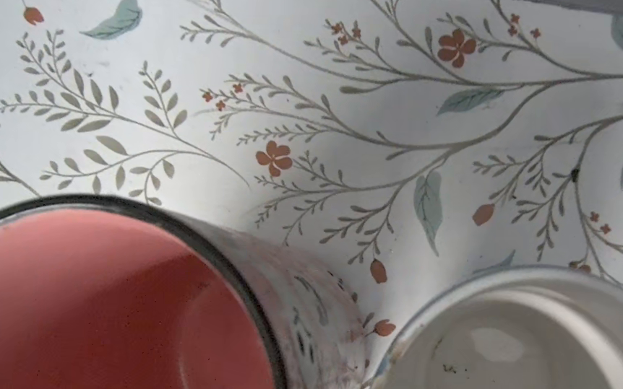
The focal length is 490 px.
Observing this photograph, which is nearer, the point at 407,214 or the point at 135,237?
the point at 135,237

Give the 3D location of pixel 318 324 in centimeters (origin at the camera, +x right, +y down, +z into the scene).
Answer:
(0.2, 3.3, 13.0)

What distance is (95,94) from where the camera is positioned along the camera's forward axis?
10.03 inches

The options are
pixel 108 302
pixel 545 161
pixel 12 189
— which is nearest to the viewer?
pixel 108 302

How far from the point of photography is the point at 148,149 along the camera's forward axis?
0.245 meters

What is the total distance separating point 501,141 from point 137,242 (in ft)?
0.485

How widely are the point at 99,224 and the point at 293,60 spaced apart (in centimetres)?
13.7

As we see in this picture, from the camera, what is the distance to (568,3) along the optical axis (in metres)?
0.221

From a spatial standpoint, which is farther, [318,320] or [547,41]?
[547,41]

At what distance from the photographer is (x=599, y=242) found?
0.189 m

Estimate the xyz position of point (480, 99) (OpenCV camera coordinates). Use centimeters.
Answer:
(7.5, -3.9, 21.2)

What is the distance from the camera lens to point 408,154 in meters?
0.216

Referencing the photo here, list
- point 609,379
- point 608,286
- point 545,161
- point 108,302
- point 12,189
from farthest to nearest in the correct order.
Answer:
point 12,189
point 545,161
point 108,302
point 609,379
point 608,286

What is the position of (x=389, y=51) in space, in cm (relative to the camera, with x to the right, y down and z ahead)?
(3.6, -5.8, 22.6)

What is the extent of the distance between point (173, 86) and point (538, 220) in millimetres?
171

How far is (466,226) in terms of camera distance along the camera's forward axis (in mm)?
205

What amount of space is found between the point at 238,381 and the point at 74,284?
0.094m

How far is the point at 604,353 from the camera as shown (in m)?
0.125

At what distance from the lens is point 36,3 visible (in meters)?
0.268

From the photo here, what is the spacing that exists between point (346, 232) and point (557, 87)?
111 millimetres

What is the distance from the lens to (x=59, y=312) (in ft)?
0.462

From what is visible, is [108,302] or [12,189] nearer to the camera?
[108,302]

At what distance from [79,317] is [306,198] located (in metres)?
0.101
